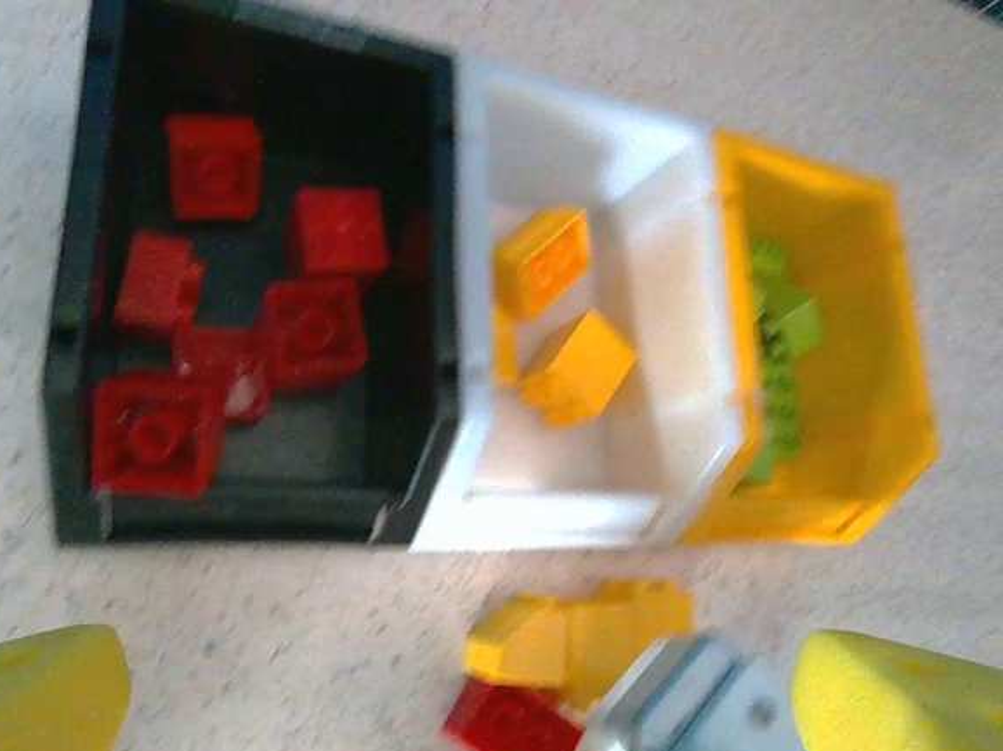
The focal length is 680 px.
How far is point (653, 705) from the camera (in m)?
0.16
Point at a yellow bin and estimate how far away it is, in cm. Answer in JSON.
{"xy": [870, 434], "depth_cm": 33.3}
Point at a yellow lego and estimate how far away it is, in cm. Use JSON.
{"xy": [542, 259], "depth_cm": 30.3}
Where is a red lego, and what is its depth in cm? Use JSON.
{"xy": [214, 148], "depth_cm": 25.0}
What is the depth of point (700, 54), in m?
0.42
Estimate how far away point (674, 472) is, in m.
0.29
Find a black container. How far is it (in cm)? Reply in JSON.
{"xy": [349, 104], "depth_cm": 26.0}
